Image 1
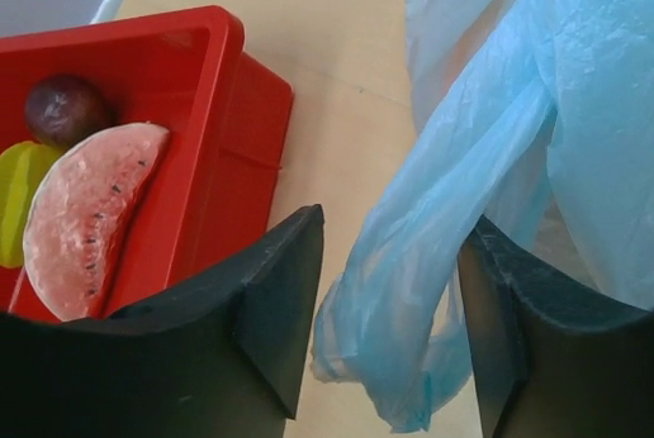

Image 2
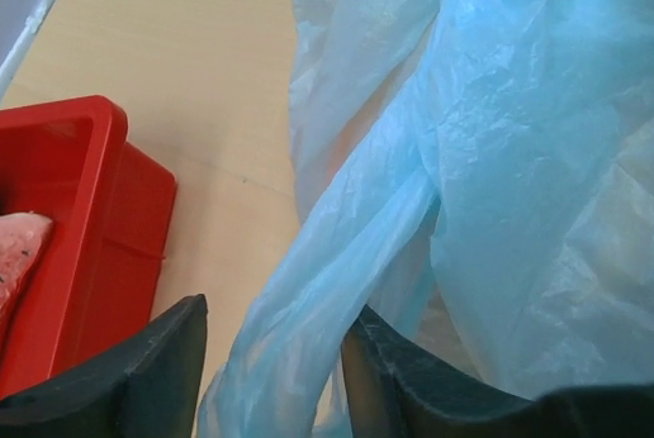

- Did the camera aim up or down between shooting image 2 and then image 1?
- Down
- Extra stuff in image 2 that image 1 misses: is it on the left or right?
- Right
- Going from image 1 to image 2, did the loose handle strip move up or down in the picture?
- Down
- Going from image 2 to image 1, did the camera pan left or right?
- Left
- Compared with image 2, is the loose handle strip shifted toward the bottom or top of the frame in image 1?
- Top
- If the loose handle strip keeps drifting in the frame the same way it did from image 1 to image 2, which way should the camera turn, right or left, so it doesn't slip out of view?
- Left
